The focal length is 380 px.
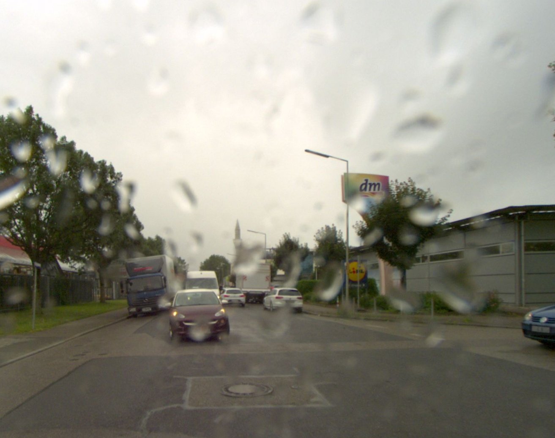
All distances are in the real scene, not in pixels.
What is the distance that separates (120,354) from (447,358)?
24.2ft

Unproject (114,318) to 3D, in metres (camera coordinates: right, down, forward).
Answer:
(-9.31, 5.52, 19.97)

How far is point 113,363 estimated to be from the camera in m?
7.52

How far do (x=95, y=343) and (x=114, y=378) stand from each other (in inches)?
219

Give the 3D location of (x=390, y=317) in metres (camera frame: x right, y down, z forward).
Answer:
(4.72, 4.35, 17.58)

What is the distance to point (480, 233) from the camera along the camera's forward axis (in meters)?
25.3

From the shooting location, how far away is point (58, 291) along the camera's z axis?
28.1 meters

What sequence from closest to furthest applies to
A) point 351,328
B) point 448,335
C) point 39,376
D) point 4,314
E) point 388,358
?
1. point 39,376
2. point 388,358
3. point 448,335
4. point 351,328
5. point 4,314

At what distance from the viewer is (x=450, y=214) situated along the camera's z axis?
21.4m

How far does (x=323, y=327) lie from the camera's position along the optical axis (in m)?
14.1

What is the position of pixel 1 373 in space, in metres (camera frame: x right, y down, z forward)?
(-5.85, 3.17, 6.75)

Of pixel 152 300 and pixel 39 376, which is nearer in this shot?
pixel 39 376

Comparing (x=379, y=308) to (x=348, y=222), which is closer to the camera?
(x=379, y=308)

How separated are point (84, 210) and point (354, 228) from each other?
15.1 metres

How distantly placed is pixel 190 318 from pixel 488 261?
785 inches

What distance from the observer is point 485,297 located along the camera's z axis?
17.8m

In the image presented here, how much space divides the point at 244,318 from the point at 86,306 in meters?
18.2

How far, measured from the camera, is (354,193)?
26.1 meters

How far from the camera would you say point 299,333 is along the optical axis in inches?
492

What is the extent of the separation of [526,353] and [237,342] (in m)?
6.43

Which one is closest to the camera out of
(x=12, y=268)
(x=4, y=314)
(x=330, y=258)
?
(x=4, y=314)

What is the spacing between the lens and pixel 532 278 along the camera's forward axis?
2241cm

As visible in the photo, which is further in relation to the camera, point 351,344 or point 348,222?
point 348,222
